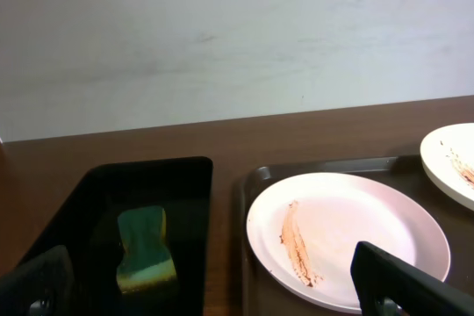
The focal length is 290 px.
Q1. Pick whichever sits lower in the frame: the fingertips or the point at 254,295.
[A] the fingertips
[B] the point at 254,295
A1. B

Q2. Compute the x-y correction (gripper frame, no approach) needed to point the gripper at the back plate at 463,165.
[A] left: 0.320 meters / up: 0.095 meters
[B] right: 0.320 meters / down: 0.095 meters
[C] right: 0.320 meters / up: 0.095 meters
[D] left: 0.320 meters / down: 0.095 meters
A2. B

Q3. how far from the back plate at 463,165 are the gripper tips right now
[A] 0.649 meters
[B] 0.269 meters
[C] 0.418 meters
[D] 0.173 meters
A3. C

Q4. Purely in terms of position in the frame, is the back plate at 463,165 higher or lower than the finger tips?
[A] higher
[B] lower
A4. A

